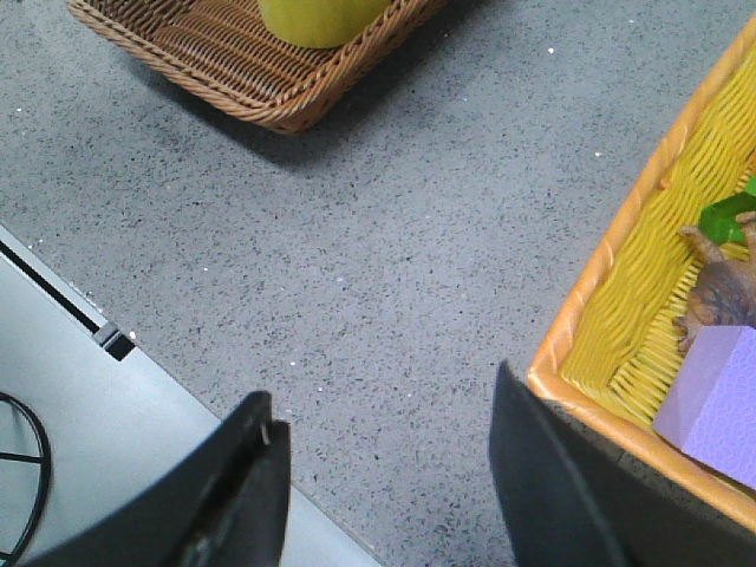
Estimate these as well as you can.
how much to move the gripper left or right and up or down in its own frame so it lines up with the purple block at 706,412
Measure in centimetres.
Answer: 13.5 right, 7.1 down
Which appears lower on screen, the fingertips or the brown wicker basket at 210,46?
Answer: the fingertips
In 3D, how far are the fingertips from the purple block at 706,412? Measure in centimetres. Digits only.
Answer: 19.0
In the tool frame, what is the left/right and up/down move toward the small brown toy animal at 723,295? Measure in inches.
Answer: 6.9 right, 1.9 down
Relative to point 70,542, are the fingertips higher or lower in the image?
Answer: higher
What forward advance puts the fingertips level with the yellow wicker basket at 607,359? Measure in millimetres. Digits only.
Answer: 175
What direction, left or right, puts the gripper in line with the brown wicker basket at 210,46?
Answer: left
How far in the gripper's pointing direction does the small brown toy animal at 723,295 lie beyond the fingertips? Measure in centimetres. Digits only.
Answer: 18.3
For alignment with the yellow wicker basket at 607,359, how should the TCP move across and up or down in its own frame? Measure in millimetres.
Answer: 118 right, 81 down
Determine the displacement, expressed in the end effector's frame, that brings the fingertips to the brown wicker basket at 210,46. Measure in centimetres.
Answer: 14.2 left, 7.4 up, 42.0 forward
